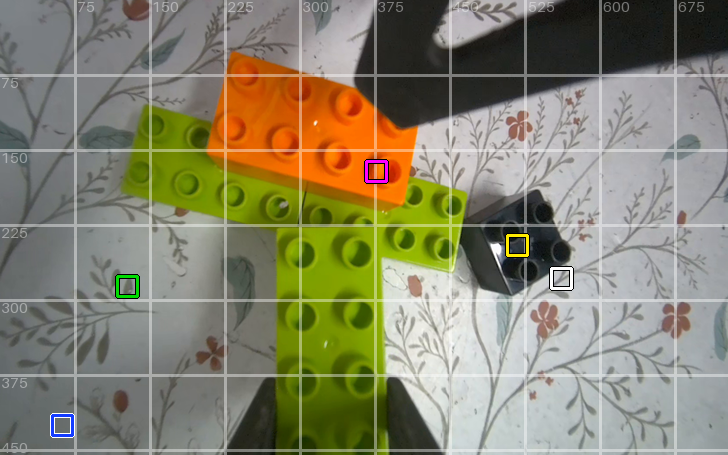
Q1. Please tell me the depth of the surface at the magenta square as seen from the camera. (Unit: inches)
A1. ~3.6 in

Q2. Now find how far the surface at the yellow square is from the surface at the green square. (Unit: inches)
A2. ~6.1 in

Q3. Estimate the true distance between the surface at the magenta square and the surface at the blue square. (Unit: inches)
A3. ~5.7 in

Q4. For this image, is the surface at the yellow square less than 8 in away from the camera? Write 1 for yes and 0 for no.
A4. 1

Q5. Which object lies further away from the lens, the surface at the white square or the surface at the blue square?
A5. the surface at the white square

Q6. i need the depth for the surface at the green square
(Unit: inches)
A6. ~4.1 in

